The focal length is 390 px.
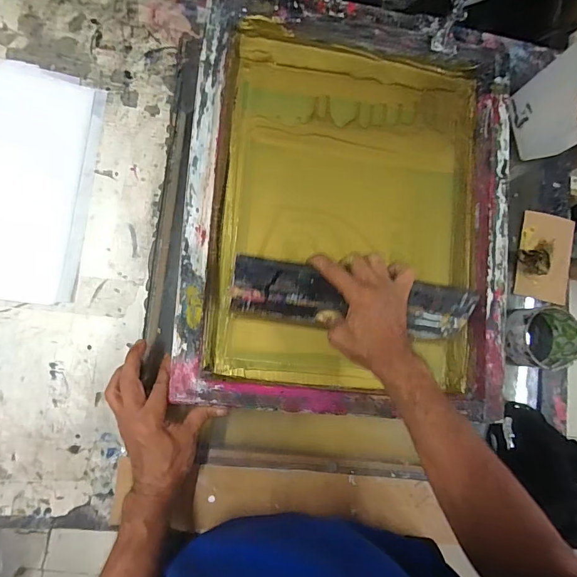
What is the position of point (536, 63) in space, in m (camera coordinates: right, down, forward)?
(0.361, -0.326, 0.585)

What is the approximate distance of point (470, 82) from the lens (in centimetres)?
56.3

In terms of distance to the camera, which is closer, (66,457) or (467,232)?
(66,457)

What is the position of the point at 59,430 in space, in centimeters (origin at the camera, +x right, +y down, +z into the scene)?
(-26.5, 16.5, 45.3)

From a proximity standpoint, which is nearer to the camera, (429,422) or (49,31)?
(429,422)

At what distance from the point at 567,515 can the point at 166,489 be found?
0.472m

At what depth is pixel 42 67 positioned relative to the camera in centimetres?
49.3

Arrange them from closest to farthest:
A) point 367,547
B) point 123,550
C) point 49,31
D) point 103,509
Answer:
point 367,547 → point 123,550 → point 103,509 → point 49,31

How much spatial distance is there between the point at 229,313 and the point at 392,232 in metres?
0.240

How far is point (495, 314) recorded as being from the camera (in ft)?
1.639

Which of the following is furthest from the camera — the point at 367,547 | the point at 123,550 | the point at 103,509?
the point at 103,509

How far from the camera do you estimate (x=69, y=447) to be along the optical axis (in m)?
0.452

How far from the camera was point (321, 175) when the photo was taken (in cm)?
52.4

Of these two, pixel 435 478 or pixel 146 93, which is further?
pixel 146 93

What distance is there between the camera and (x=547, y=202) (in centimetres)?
57.3

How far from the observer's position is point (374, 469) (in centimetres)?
49.4

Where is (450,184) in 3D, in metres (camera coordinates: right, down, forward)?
(0.223, -0.143, 0.548)

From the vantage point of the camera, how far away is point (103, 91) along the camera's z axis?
503mm

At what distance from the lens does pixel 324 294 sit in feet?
1.532

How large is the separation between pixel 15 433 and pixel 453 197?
62.0 centimetres

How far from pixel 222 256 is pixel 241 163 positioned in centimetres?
12.3

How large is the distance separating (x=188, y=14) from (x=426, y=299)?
479 mm

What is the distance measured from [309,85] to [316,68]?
2.5cm
